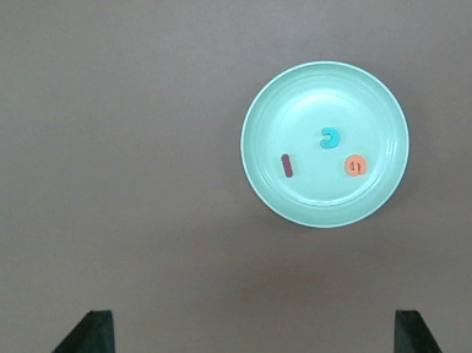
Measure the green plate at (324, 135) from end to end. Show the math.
Real span ≈ 19.6 cm
Edge pixels: (325, 61), (325, 227)
Span in the image = 227 − 61 = 166 px
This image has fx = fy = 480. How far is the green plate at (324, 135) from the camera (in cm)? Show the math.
Depth = focal length × real span ÷ span in the image = 480 × 19.6 ÷ 166 = 56.7 cm
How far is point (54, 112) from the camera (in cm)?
58.1
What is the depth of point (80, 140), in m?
0.584
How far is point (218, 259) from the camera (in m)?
0.596
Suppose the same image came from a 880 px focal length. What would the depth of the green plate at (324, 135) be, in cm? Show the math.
Depth = focal length × real span ÷ span in the image = 880 × 19.6 ÷ 166 = 103.9 cm
